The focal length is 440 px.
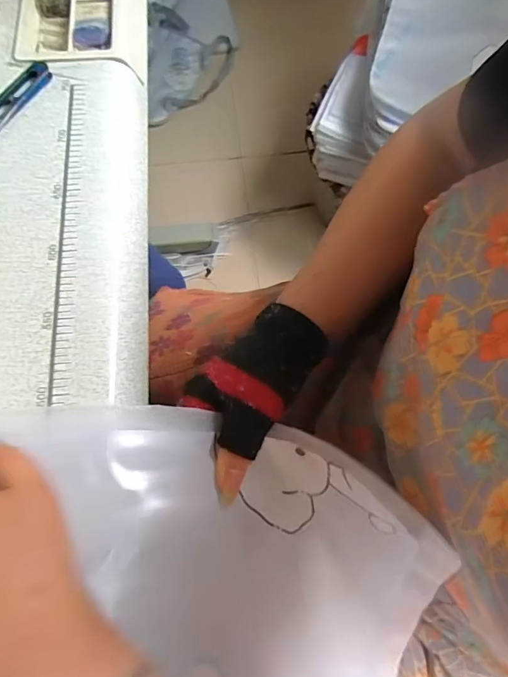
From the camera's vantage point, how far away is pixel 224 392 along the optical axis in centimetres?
28.6

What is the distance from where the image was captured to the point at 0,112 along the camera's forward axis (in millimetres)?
327

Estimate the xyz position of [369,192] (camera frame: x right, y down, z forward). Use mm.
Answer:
(88, -112, 343)

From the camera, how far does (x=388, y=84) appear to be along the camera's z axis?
0.743 m

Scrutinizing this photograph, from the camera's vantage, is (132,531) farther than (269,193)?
No

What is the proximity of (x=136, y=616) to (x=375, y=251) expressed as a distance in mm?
274

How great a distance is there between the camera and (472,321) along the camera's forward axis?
0.701 ft

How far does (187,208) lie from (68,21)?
871 millimetres

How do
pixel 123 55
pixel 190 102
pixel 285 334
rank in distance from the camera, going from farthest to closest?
1. pixel 190 102
2. pixel 123 55
3. pixel 285 334

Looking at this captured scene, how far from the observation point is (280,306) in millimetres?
317

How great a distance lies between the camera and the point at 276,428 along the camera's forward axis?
29.8 centimetres

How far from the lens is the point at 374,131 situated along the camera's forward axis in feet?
2.524

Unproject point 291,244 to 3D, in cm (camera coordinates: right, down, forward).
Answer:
(9.6, -24.8, 117.6)

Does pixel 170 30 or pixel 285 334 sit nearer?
pixel 285 334

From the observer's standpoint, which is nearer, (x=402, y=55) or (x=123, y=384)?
(x=123, y=384)

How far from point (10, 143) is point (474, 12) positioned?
916mm

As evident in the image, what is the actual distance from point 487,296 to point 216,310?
28.4 cm

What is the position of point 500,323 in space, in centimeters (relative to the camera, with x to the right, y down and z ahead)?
(11.0, -0.7, 20.4)

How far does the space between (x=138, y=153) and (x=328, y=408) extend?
27.2 cm

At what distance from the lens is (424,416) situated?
24.3 centimetres

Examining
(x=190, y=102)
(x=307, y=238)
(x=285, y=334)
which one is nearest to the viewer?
(x=285, y=334)

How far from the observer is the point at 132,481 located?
26.5 cm

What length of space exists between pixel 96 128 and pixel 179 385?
235 mm
